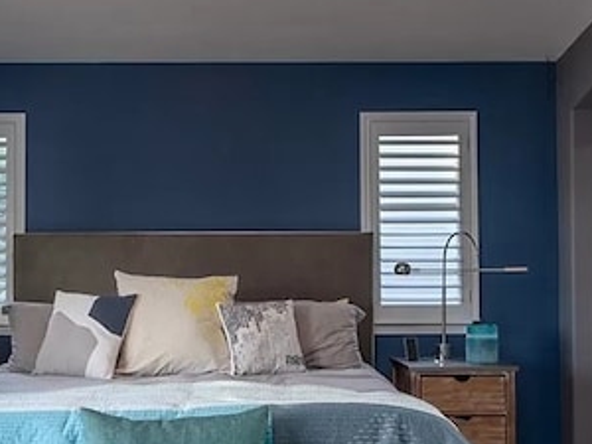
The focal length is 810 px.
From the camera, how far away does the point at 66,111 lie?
16.0ft

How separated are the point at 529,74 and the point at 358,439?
3.21 meters

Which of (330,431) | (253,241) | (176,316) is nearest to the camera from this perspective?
(330,431)

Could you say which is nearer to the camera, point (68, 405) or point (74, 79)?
point (68, 405)

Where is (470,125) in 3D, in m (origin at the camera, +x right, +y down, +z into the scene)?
(1.06, -0.59, 5.12)

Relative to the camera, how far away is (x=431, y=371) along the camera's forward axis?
14.0 ft

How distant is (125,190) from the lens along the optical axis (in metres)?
4.87

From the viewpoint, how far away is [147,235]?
4.72 metres

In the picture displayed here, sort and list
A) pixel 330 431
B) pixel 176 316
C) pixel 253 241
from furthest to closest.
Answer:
pixel 253 241, pixel 176 316, pixel 330 431

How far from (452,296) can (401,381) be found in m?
0.72

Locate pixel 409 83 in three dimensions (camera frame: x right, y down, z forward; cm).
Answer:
(68, -84, 511)

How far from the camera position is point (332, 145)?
5.01 m

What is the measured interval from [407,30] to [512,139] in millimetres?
1002

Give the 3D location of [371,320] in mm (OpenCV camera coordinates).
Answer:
(447, 593, 4861)

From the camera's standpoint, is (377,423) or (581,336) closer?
(377,423)

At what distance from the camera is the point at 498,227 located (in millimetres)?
5086

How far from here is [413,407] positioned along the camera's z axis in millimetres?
2846

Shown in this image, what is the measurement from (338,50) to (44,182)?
6.36 feet

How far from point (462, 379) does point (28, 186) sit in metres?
2.76

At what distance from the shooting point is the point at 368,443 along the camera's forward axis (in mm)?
2707

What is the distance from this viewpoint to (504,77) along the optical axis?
517 cm

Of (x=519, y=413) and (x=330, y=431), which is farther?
(x=519, y=413)

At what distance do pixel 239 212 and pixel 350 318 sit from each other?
1.05m
